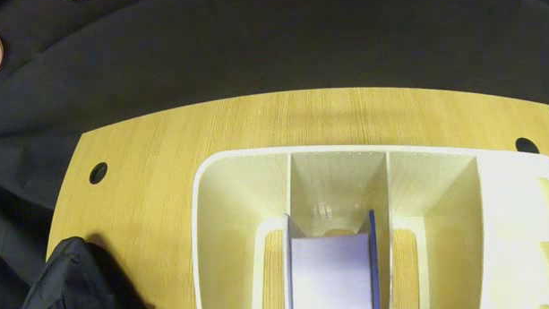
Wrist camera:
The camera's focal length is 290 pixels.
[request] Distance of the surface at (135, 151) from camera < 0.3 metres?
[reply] No
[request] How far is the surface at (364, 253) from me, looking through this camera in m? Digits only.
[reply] 0.094
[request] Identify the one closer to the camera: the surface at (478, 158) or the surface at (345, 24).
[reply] surface at (478, 158)
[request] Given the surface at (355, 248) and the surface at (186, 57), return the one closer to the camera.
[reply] surface at (355, 248)
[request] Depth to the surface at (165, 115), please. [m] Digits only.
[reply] 0.586
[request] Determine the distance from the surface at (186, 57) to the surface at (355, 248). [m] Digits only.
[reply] 0.413
